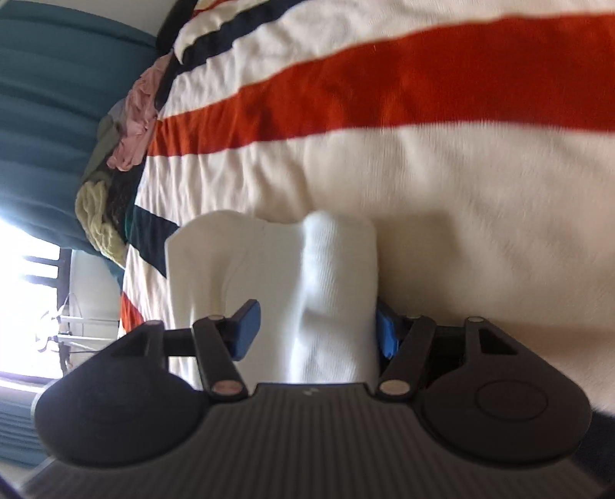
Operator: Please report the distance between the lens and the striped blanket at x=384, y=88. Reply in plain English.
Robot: In camera coordinates, the striped blanket at x=384, y=88 has a depth of 175 mm.
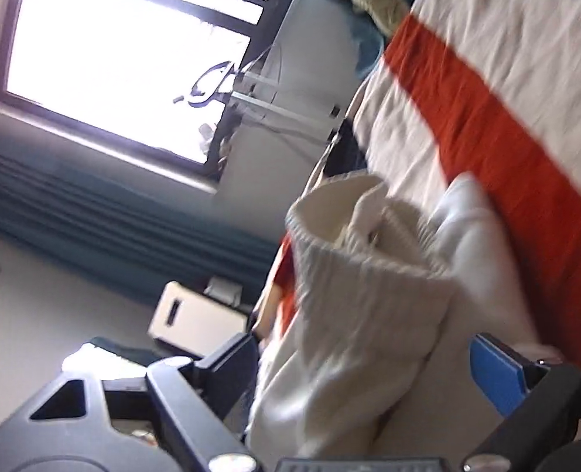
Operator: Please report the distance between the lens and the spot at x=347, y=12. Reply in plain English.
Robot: In camera coordinates, the spot at x=347, y=12 has a depth of 1540 mm.
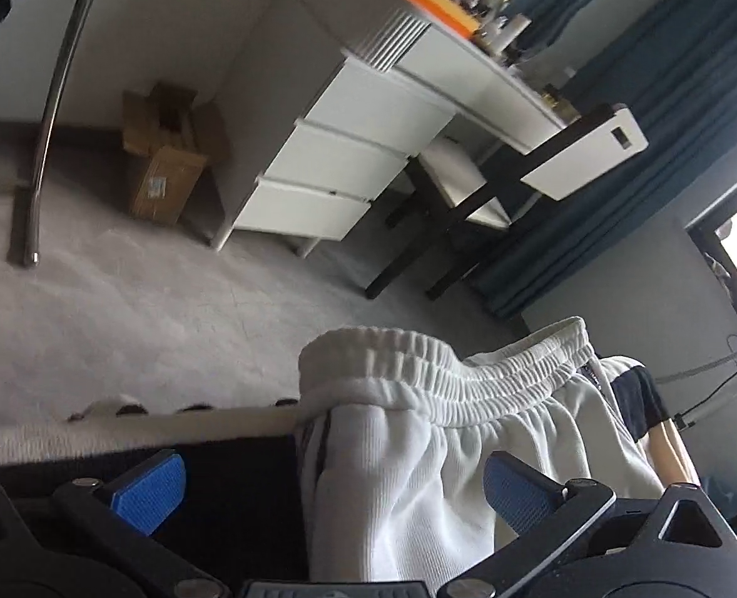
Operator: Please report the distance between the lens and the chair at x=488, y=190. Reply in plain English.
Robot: In camera coordinates, the chair at x=488, y=190 has a depth of 1292 mm.
